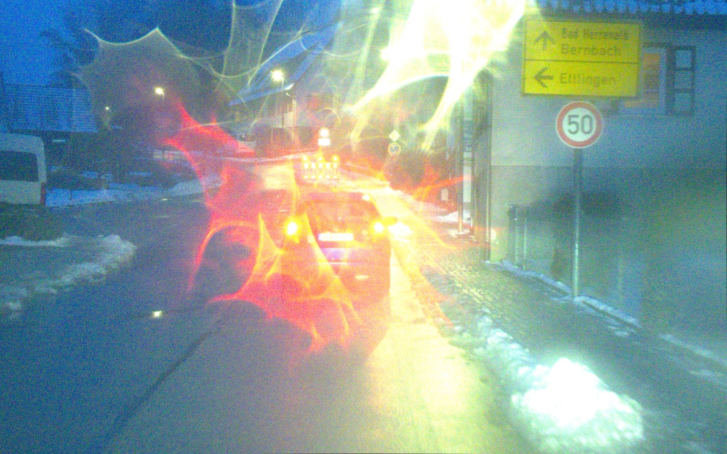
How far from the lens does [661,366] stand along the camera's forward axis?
425 inches

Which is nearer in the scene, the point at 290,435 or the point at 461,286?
the point at 290,435

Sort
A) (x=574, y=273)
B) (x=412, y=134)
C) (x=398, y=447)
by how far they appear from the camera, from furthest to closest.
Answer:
1. (x=412, y=134)
2. (x=574, y=273)
3. (x=398, y=447)

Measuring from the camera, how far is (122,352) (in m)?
12.3

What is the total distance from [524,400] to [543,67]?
8163mm

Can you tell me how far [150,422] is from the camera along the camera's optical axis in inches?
345

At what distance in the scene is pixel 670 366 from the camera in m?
10.8

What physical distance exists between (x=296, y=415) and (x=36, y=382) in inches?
102

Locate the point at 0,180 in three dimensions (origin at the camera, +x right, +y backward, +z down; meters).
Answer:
(-9.27, -33.36, -1.07)

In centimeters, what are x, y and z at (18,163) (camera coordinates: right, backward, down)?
(-886, -3357, -153)

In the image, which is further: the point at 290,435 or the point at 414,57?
the point at 414,57

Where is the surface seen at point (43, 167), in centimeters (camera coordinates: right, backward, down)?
(-835, -3409, -145)

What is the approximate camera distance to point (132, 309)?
54.3ft

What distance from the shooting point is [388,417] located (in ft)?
29.1

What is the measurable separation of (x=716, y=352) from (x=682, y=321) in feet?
3.78

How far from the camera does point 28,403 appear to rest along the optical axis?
366 inches

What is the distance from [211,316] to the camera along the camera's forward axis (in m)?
15.9

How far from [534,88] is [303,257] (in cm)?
457

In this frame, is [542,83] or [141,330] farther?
[542,83]

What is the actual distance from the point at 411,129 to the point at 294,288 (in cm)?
4303

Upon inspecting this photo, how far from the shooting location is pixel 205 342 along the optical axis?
13.2 meters

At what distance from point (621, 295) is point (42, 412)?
29.4ft

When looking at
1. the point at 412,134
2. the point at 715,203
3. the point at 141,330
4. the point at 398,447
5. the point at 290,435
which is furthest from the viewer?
the point at 412,134
